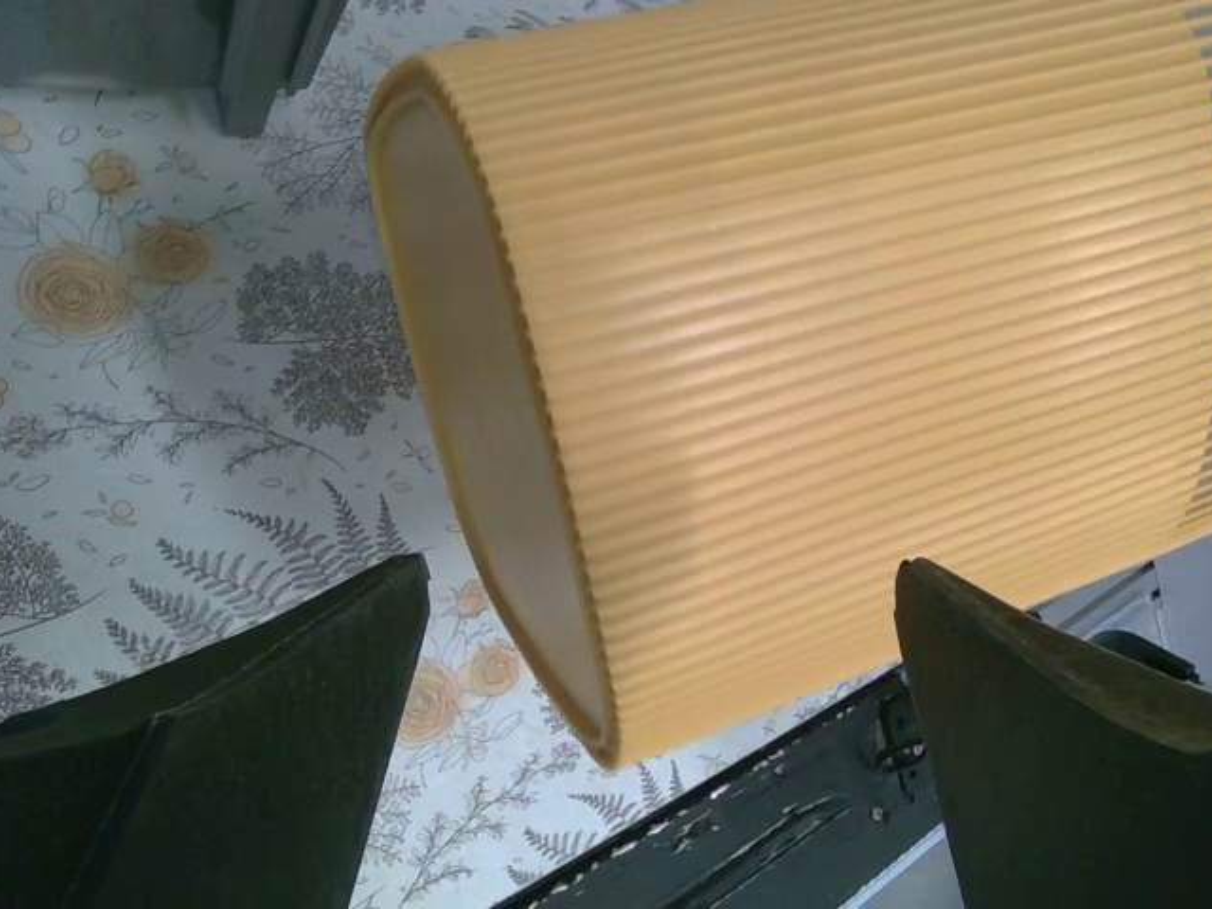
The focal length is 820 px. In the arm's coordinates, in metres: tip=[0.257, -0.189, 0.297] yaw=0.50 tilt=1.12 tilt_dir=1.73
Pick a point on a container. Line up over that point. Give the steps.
Container: pixel (817, 322)
Spot straight below the gripper: (575, 567)
Offset right in the image: about 0.044 m
Offset up in the image: about 0.054 m
Image right, in the arm's axes = (cos(yaw), sin(yaw)) = (cos(0.50), sin(0.50)) = (0.878, 0.479)
Image up, in the arm's axes = (-sin(yaw), cos(yaw)) = (-0.479, 0.878)
Move = offset right * image right + offset up * image up = 0.044 * (0.878, 0.479) + 0.054 * (-0.479, 0.878) = (0.013, 0.068) m
New position = tip + move = (0.257, -0.189) + (0.013, 0.068) = (0.270, -0.121) m
Length of the move = sqrt(0.013^2 + 0.068^2) = 0.069 m
Lined up already (within 0.02 m)? 0.069 >= 0.02, so no
